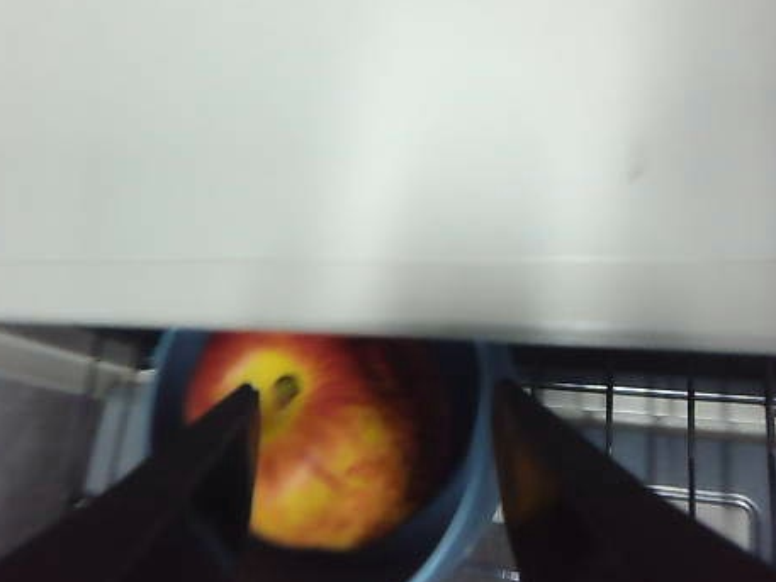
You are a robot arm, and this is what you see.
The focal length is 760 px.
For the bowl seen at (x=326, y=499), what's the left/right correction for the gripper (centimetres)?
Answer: 1.1 cm to the left
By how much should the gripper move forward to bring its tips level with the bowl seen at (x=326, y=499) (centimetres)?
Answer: 3.8 cm
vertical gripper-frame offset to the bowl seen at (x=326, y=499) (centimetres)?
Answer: 5.1 cm down
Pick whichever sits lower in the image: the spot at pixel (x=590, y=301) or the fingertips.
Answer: the fingertips
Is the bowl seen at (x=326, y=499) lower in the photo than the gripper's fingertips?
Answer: yes
